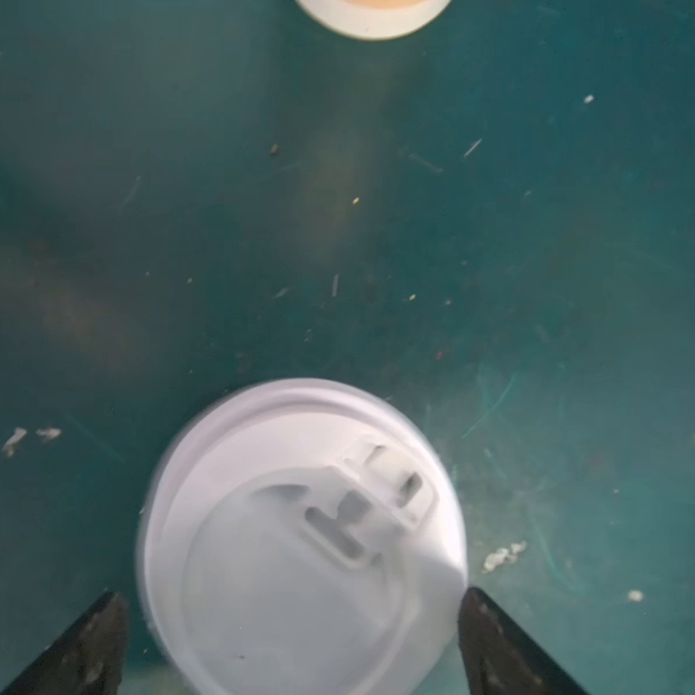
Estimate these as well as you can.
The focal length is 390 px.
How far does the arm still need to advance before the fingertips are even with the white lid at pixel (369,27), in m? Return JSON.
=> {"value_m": 0.079}
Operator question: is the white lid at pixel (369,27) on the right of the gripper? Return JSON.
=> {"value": true}
